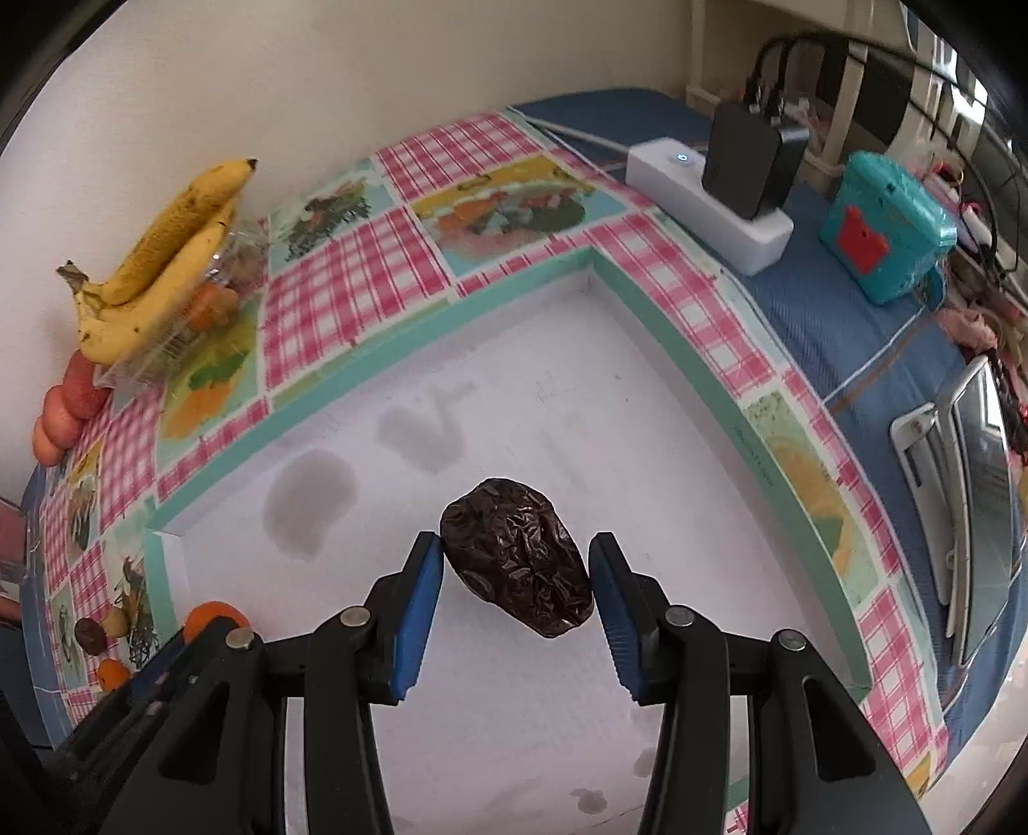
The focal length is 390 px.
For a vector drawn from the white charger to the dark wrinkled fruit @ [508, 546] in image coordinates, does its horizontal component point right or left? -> left
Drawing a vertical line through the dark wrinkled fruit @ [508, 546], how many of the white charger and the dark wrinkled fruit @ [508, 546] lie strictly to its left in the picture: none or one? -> none
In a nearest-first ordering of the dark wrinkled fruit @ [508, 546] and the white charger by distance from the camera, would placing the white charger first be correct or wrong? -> wrong
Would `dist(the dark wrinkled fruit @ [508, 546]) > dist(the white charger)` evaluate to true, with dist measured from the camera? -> no
